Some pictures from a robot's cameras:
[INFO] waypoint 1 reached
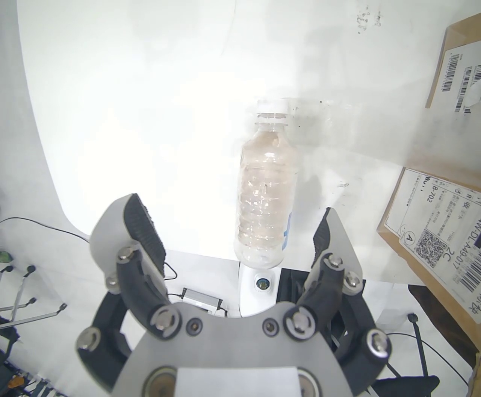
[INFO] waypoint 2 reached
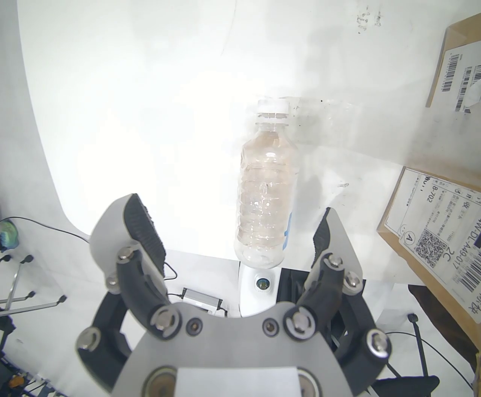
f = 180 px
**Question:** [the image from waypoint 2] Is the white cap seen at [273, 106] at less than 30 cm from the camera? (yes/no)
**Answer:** yes

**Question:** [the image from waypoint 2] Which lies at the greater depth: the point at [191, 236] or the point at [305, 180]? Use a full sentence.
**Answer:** Checking the point at [191, 236] against the point at [305, 180], the farther from the camera turns out to be the point at [191, 236].

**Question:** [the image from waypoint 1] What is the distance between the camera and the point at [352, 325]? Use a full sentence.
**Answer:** Measured from the camera, the point at [352, 325] is 7.3 cm away.

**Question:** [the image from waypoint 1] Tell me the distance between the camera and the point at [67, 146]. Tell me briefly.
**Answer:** The point at [67, 146] is at a depth of 24.6 cm.

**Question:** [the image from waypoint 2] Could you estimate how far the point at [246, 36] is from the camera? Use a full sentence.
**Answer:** The photo places the point at [246, 36] at a depth of 16.9 cm.

